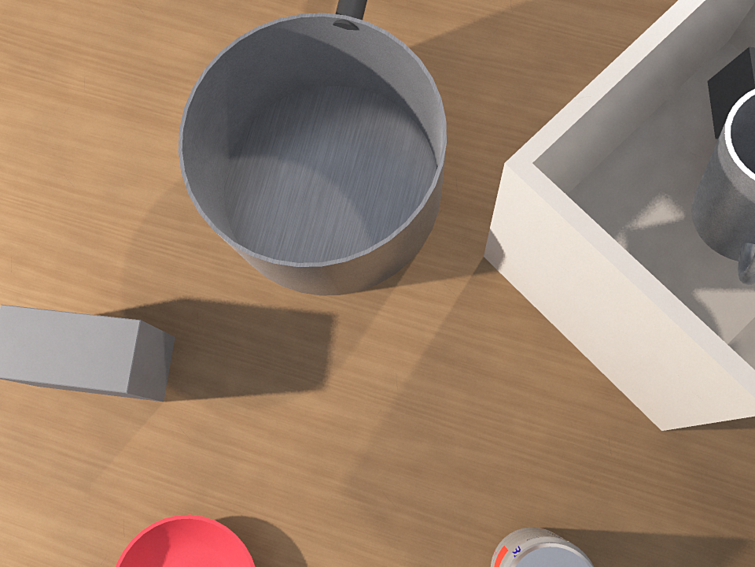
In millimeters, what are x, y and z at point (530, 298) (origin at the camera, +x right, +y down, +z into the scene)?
(126, 13, 674)

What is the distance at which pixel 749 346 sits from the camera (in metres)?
0.578

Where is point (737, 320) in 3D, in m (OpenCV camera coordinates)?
(0.292, 0.030, 0.665)

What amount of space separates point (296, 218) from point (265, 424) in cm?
17.7

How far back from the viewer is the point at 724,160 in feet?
1.640

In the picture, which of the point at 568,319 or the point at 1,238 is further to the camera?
the point at 1,238

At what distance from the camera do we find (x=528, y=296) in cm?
67.2

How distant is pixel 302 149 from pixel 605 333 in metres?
0.311

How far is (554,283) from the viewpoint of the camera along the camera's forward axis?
22.96 inches

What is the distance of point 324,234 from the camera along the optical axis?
27.74 inches

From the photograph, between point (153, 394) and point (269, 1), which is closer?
point (153, 394)

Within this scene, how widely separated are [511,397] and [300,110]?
31.0cm

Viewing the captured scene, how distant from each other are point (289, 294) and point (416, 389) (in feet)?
0.443

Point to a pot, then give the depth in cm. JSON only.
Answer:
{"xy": [317, 150], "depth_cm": 72.2}

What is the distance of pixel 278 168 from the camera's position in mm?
721

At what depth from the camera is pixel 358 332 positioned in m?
0.688

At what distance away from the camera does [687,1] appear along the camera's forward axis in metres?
0.495
